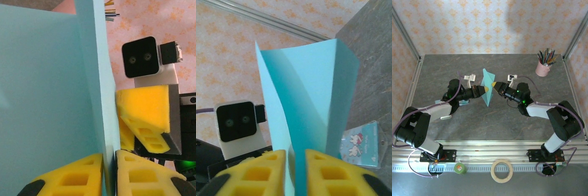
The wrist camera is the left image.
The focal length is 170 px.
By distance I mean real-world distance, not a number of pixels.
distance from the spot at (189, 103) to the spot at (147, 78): 2.0 inches
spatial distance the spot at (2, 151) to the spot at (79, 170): 4.6 inches
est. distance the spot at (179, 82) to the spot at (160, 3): 12.2 inches
